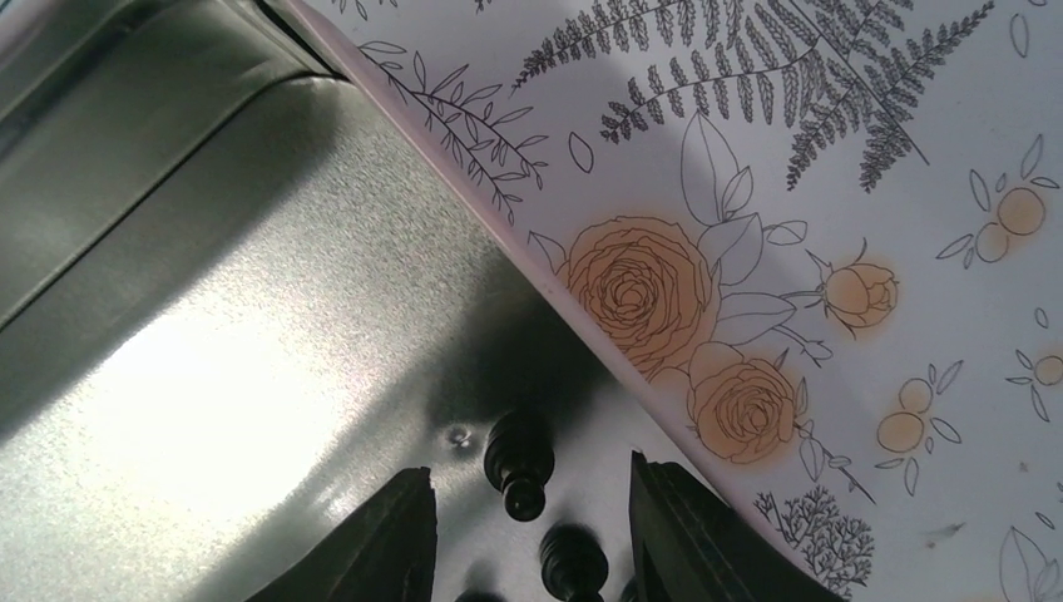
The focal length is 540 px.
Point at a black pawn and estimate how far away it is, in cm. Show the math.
Pixel: (518, 457)
Edge pixels: (484, 466), (553, 466)
Size in the image = 553 - 484 = 69 px
Physical size ≈ 1.5 cm
Distance = focal length × physical size / size in the image = 540 × 1.5 / 69 = 11.7 cm
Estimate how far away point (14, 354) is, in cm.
11.4
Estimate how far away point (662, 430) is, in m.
0.13
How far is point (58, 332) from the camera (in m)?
0.11
